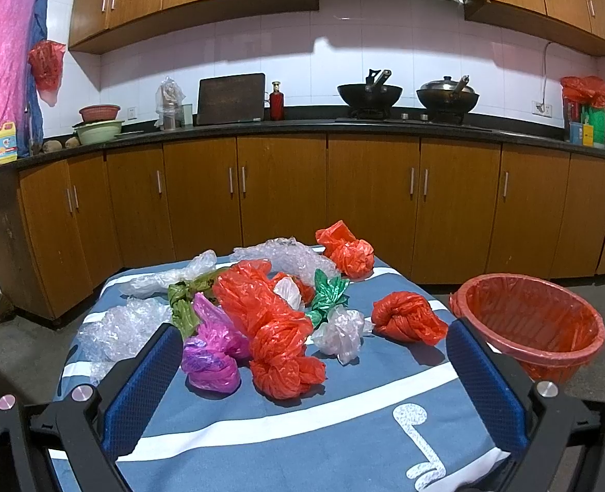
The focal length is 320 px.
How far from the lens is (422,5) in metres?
1.369

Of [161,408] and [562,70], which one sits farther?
[562,70]

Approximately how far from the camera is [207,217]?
4.637ft

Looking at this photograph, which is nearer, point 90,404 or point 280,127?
point 90,404

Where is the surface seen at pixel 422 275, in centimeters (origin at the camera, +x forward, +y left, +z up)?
(137.5, -54.6, -13.7)

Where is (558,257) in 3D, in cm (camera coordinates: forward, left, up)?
(122.8, -129.5, -7.7)

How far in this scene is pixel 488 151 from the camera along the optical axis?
3.692 feet

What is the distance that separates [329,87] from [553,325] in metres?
1.608

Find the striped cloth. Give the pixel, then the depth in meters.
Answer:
(264, 459), 0.233 meters

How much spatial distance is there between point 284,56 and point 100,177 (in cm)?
121.8

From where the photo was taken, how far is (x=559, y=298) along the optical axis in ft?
1.508

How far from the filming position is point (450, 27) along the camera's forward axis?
1387mm

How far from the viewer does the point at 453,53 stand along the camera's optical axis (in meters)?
1.445

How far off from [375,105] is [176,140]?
928 mm

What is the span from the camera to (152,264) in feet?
5.110

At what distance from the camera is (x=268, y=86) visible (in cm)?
168.3

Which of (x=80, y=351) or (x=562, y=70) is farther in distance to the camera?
(x=562, y=70)

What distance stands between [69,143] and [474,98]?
234.6cm
